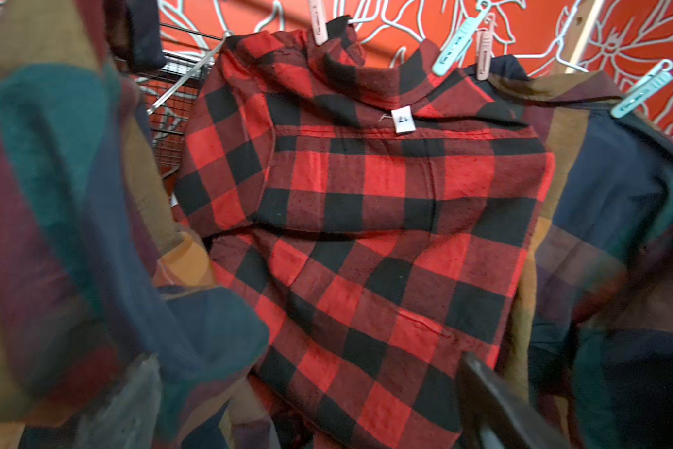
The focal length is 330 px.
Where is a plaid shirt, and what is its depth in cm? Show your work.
Position in the image: (367, 229)
Endpoints: (180, 204), (509, 305)
Apparent size = √((509 − 180)² + (305 − 204)²) = 344 px
Real size ≈ 34.1 cm
Distance from the camera = focal length × real size / apparent size = 330 × 34.1 / 344 = 32.7 cm
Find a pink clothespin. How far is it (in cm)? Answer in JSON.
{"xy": [484, 60], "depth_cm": 42.0}
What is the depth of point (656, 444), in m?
0.351
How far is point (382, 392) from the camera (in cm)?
30.8
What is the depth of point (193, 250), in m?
0.309
